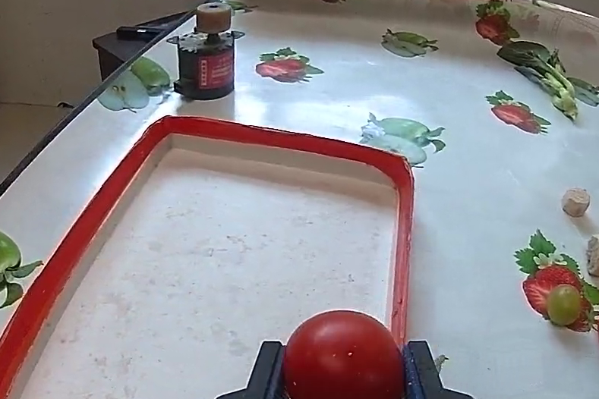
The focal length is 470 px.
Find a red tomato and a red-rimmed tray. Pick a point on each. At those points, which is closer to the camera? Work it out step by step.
Red tomato: at (342, 365), depth ≈ 10.1 cm
Red-rimmed tray: at (220, 234), depth ≈ 30.9 cm
Depths: 10.1 < 30.9
Answer: red tomato
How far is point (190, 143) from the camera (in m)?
0.367
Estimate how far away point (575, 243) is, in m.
0.354
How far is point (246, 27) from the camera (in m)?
0.578
